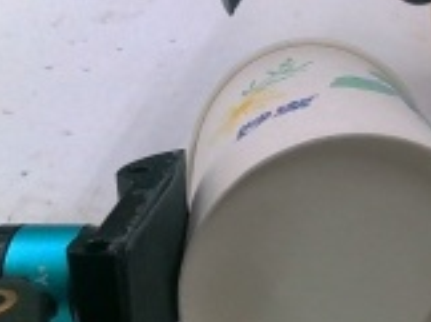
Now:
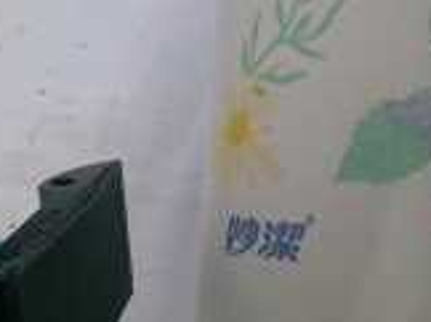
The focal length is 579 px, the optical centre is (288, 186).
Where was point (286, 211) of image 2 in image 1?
moved
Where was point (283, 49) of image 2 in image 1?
moved
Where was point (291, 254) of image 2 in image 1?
moved
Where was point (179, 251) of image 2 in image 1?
out of view
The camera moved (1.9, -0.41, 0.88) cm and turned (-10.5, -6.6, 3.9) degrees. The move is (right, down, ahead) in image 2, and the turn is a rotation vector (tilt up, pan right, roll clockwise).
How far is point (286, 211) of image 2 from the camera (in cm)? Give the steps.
Match in image 1: it moved, so can't triangulate
Depth by eye: about 8.4 cm
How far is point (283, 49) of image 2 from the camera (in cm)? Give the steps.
Match in image 1: it moved, so can't triangulate
Depth by eye: about 8.4 cm
